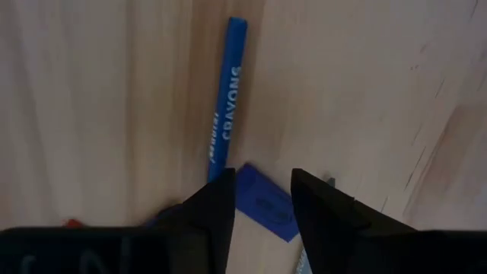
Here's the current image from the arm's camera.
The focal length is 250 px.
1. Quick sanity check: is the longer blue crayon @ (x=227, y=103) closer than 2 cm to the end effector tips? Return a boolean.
False
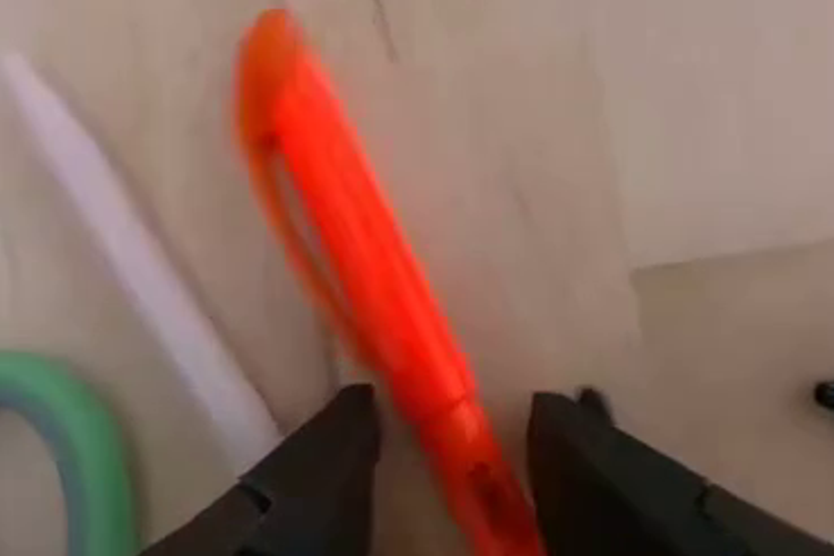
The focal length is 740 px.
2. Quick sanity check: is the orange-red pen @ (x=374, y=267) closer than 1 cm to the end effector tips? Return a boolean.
False
